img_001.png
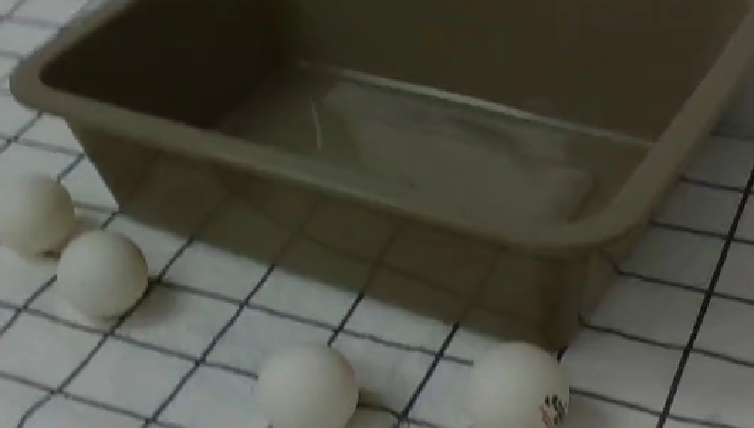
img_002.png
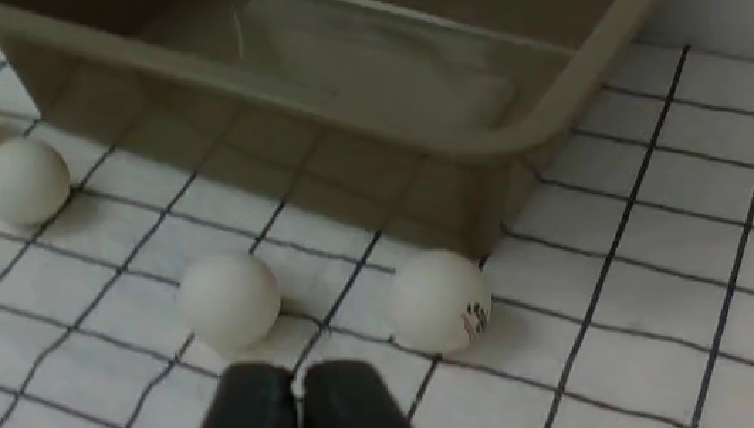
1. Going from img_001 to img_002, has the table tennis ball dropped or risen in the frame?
Risen.
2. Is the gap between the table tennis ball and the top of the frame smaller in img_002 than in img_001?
Yes.
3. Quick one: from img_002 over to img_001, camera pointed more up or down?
Up.
